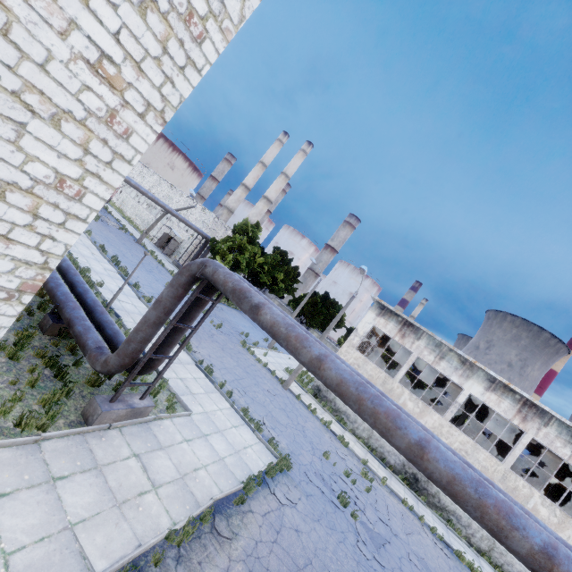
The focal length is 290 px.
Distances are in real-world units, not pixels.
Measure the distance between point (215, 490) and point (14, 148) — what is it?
915 cm

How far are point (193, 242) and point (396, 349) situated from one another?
29.5 m

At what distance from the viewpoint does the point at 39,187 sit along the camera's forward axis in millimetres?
4285

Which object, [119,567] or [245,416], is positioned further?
[245,416]

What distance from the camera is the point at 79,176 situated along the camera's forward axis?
4.58 meters

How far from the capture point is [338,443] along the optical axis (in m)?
18.5

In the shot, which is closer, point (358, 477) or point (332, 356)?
point (332, 356)

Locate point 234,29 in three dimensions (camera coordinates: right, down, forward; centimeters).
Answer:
(-91, -452, 504)

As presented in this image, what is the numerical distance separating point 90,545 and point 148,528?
126 centimetres

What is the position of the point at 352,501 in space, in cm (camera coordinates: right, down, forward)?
(305, 990, 1312)

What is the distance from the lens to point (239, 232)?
32906mm

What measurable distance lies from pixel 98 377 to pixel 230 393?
6530mm

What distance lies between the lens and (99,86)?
4152 millimetres

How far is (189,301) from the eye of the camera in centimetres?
777

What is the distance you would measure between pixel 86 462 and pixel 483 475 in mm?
8314

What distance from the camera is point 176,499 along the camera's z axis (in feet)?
23.7

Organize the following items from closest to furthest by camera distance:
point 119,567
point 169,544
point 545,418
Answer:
point 119,567, point 169,544, point 545,418

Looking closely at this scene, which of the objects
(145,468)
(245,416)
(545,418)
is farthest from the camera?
(545,418)

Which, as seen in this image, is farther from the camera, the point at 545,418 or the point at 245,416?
the point at 545,418

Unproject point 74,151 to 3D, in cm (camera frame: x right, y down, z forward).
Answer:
(-322, -205, 436)

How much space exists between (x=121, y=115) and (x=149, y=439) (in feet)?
27.1

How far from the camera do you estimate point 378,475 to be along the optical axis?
18.0 meters

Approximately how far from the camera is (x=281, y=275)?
1439 inches
